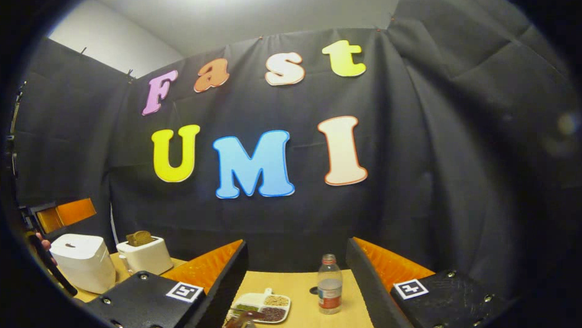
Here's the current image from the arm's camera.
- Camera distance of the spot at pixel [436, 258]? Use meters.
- Approx. 0.47 meters.
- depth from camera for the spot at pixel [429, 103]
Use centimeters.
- Approx. 61 centimeters.
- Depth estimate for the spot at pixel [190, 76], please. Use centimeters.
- Approx. 96 centimeters.
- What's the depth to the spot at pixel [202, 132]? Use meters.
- Approx. 0.86 meters.
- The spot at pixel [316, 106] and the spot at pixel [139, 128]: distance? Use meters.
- Approx. 1.06 meters.
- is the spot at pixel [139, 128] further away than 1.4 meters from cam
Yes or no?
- No.
